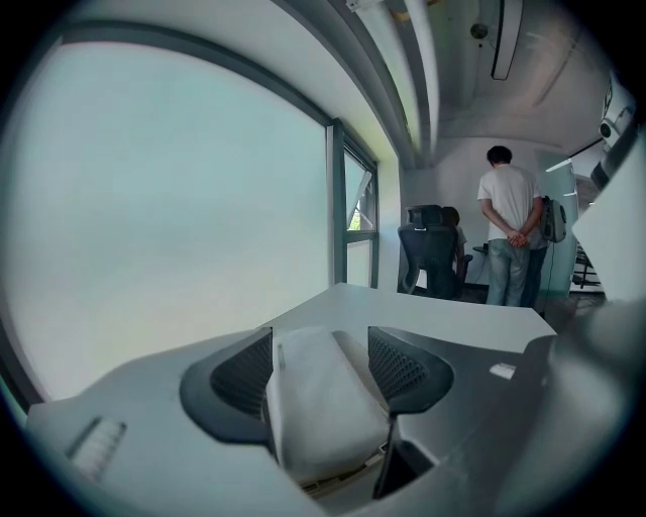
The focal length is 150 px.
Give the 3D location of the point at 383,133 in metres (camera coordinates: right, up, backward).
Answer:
(0.510, 1.036, -1.022)

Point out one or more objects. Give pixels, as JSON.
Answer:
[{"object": "packet", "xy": [325, 409]}]

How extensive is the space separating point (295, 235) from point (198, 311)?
566 mm

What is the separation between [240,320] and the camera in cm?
57.4

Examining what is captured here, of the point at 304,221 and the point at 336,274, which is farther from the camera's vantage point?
the point at 336,274

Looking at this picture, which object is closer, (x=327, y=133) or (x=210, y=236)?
(x=210, y=236)

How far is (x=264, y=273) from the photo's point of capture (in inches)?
26.35

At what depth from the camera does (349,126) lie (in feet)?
3.17

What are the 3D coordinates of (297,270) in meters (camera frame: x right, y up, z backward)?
(-0.140, -0.073, -0.841)

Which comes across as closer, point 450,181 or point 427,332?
point 427,332

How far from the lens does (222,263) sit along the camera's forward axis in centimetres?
50.6

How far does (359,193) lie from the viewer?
1.76m

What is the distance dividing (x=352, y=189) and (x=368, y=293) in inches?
59.55

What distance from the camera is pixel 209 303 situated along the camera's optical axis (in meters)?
0.47

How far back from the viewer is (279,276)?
738 millimetres

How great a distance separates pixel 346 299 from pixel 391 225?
1.54 m

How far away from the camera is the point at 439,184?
1907 millimetres

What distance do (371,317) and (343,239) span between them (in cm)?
80.1
